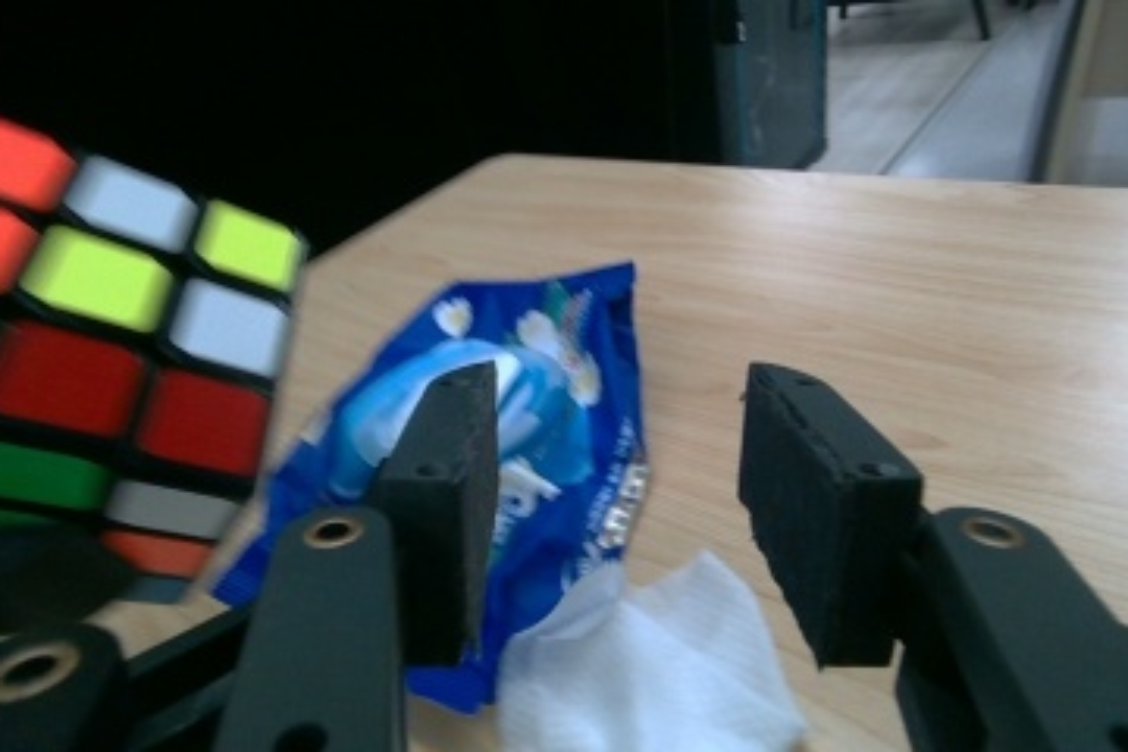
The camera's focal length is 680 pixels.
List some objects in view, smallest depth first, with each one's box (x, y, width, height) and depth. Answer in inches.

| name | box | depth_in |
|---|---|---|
| white tissue | [498, 551, 307, 201] | 8.6 |
| blue plastic wipes packet | [213, 263, 436, 451] | 12.4 |

